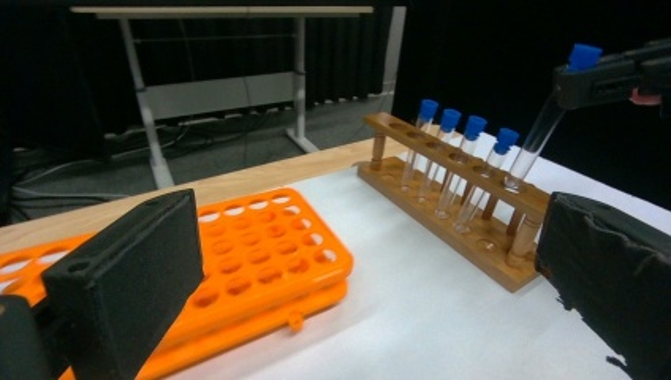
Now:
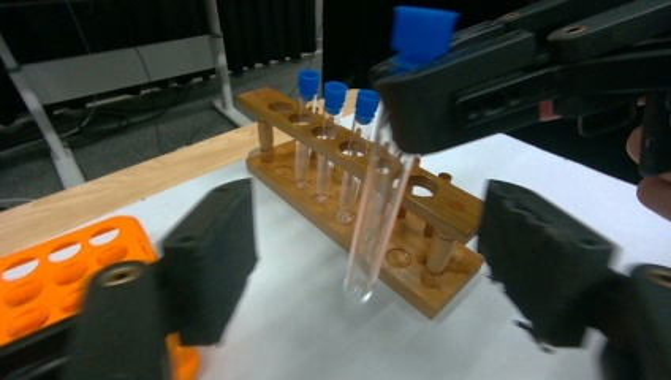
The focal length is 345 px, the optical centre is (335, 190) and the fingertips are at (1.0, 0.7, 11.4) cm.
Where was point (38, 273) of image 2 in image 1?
[246, 214]
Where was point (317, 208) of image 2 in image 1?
[418, 205]
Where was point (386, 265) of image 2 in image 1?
[476, 249]
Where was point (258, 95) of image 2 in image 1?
[379, 117]
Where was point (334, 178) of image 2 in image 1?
[432, 187]
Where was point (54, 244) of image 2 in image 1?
[249, 199]
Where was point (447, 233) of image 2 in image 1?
[534, 220]
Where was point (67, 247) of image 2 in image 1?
[259, 202]
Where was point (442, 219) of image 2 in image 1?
[531, 207]
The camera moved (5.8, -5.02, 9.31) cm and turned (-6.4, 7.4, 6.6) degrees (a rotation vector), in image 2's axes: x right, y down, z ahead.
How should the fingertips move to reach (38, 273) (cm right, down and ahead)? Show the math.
In image 1: (246, 214)
Lens distortion: small
Without the rotation = (246, 214) rotated by (6.4, -7.4, -6.6) degrees = (198, 189)
Disparity in x = 198 − 38 = 160 px
Pixels from centre = 198 − 335 = -137 px
Depth = (focal length × move right − pixels from centre × move ahead) ÷ disparity = (345 × 5.8 − (-137) × 9.31) ÷ 160 = (2001 − (-1275.47)) ÷ 160 = 3276.47 ÷ 160 = 20.5 cm
Right of the camera ≈ -17.9 cm
Down from the camera ≈ 5.0 cm
From the fingertips = (right, down, depth) − fingertips = (-17.9, 5.0, 20.5) − (1.0, 0.7, 11.4) = (-18.9, 4.3, 9.1) cm
Between the fingers? no
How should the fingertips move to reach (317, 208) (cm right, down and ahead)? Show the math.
In image 1: (418, 205)
Lens distortion: small
Without the rotation = (418, 205) rotated by (6.4, -7.4, -6.6) degrees = (371, 160)
Disparity in x = 371 − 317 = 54 px
Pixels from centre = 371 − 335 = 36 px
Depth = (focal length × move right − pixels from centre × move ahead) ÷ disparity = (345 × 5.8 − 36 × 9.31) ÷ 54 = (2001 − 335.16) ÷ 54 = 1665.84 ÷ 54 = 30.8 cm
Right of the camera = (x − centre x) × depth ÷ focal length = (317 − 335) × 30.8 ÷ 345 = -1.6 cm
Down from the camera = (y − centre y) × depth ÷ focal length = (208 − 190) × 30.8 ÷ 345 = 1.6 cm
From the fingertips = (right, down, depth) − fingertips = (-1.6, 1.6, 30.8) − (1.0, 0.7, 11.4) = (-2.6, 0.9, 19.4) cm
Between the fingers? no
